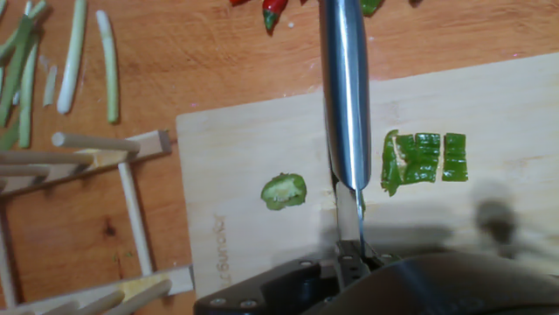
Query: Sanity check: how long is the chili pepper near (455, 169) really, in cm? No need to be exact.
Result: 3 centimeters
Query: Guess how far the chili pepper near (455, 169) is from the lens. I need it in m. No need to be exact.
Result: 0.30 meters
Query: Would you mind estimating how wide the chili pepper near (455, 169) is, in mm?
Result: 15 millimeters
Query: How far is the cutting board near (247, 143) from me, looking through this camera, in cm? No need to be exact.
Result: 32 centimeters
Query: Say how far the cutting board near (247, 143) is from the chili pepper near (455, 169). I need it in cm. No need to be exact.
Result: 16 centimeters
